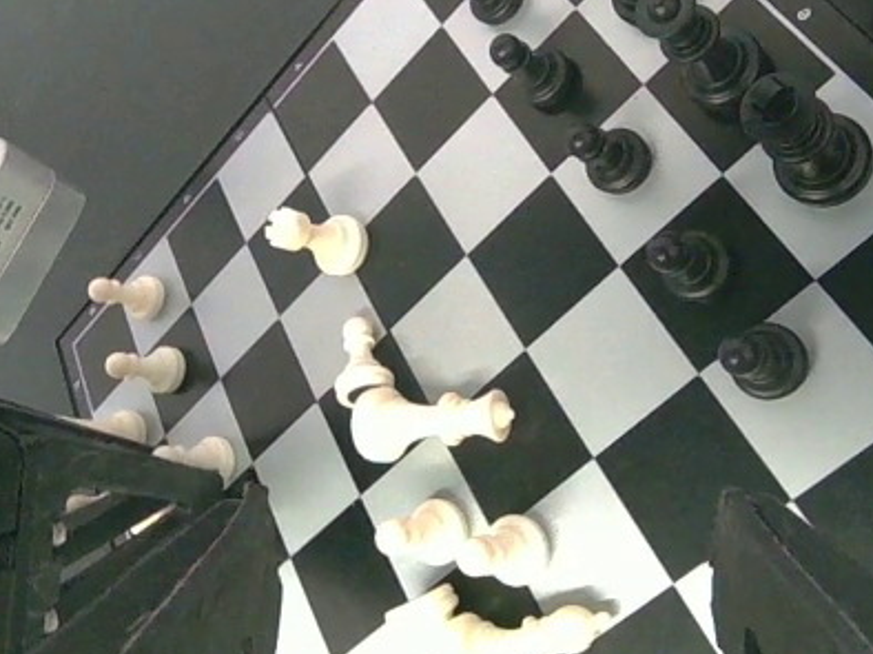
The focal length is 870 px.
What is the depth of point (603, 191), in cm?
20.8
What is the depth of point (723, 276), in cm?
18.4
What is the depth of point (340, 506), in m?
0.238
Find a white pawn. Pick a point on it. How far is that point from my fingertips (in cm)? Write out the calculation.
Where the fingertips would meet: pixel (494, 546), depth: about 9.6 cm
White pawn: pixel (337, 242), depth: about 24.6 cm
Forward = object depth - fingertip depth = 24.6 - 9.6 = 15.0 cm
Right of the fingertips: about -4.0 cm
Down from the fingertips: about -3.4 cm
Distance = sqrt(forward^2 + right^2 + down^2) = sqrt(15.0^2 + (-4.0)^2 + (-3.4)^2) = 15.9 cm
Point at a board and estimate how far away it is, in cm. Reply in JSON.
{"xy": [506, 276], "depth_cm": 22.1}
